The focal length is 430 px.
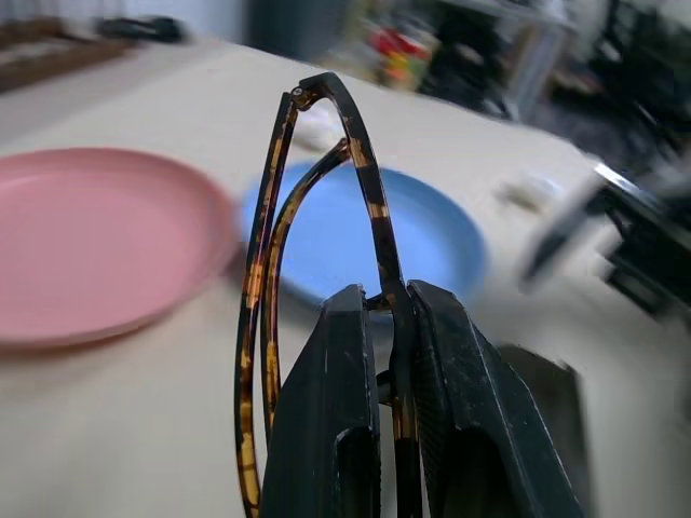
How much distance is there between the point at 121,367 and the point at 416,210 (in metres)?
0.260

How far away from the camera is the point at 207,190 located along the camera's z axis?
328 mm

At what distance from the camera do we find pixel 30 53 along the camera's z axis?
488 millimetres

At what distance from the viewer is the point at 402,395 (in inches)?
3.12

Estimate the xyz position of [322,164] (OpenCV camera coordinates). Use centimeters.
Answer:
(-0.6, -2.6, 11.4)

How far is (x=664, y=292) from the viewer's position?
20.6 cm

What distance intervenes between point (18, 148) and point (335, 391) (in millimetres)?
414

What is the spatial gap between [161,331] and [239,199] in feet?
0.478

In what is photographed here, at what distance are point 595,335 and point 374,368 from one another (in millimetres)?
303

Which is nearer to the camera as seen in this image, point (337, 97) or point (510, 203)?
point (337, 97)

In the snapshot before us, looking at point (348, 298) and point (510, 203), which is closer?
point (348, 298)

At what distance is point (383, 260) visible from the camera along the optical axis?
0.309 ft

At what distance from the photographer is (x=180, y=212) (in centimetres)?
32.5

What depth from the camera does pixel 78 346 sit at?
8.86 inches

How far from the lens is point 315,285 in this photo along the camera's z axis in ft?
0.924

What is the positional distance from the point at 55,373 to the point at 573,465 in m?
0.251

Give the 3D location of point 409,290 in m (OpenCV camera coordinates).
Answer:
(0.013, 0.006, 0.090)

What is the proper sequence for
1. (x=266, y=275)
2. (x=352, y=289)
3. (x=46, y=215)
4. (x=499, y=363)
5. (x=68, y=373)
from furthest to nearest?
1. (x=46, y=215)
2. (x=68, y=373)
3. (x=266, y=275)
4. (x=352, y=289)
5. (x=499, y=363)

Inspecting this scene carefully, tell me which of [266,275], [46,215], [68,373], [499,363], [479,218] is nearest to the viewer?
[499,363]

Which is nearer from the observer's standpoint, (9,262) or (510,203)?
(9,262)

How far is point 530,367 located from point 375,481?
0.202 meters

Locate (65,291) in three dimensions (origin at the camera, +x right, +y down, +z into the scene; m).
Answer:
(-0.165, 0.017, 0.248)

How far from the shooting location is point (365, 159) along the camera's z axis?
9.8 centimetres
